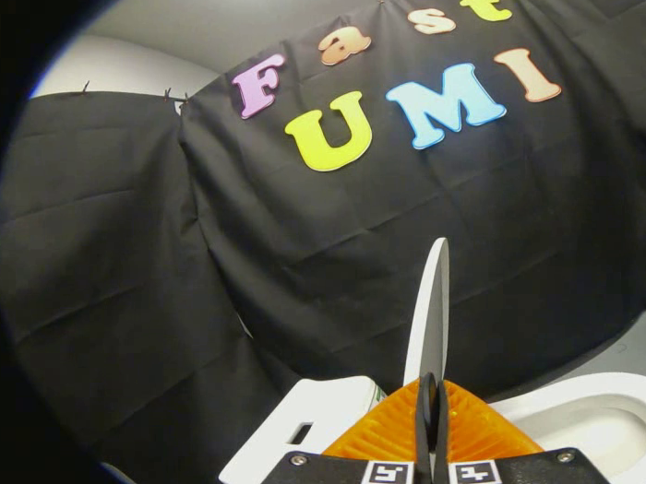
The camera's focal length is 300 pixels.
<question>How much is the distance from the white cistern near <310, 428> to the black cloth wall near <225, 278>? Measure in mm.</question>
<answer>About 850mm.</answer>
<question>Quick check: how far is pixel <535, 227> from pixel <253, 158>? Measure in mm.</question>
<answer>About 1065mm.</answer>
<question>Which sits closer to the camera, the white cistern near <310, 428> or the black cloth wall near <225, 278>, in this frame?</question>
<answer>The white cistern.</answer>
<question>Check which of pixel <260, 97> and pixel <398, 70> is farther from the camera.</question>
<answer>Pixel <260, 97>.</answer>
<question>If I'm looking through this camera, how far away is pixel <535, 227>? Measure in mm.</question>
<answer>About 812mm.</answer>
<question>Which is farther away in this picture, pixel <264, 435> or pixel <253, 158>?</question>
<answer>Pixel <253, 158>.</answer>
